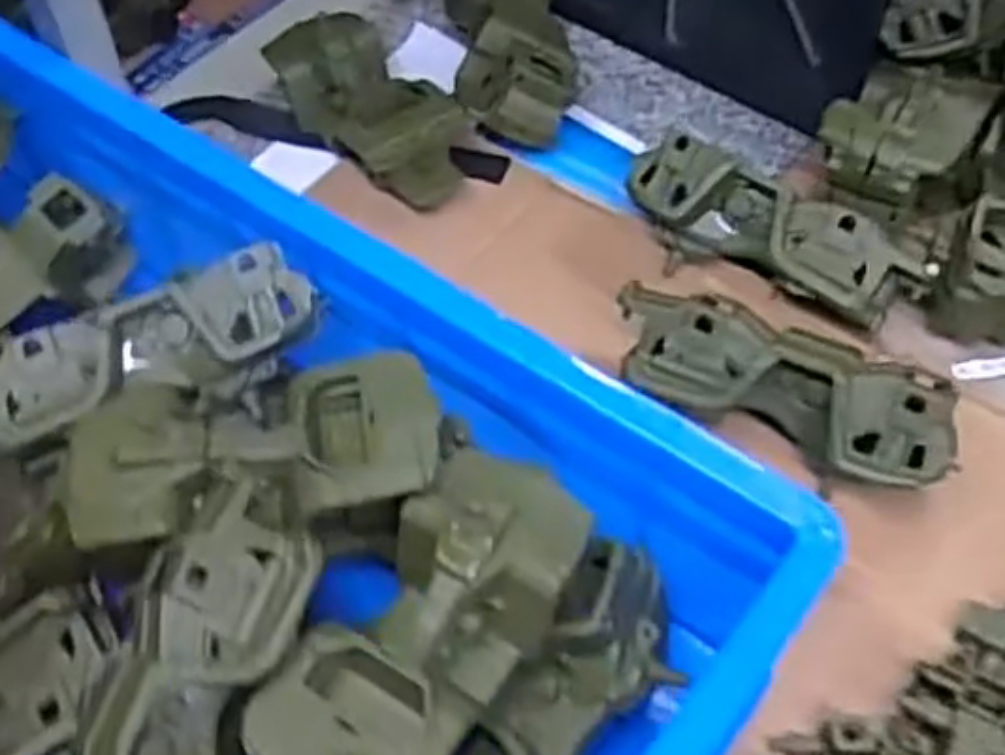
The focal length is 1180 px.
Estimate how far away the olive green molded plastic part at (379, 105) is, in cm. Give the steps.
Opposite edges: (281, 32), (458, 192)
True size ≈ 16.7 cm
Size in pixels = sqrt((458 - 281)^2 + (192 - 32)^2) = 239 px
Distance = focal length * true size / size in pixels = 1180 * 16.7 / 239 = 82.5 cm
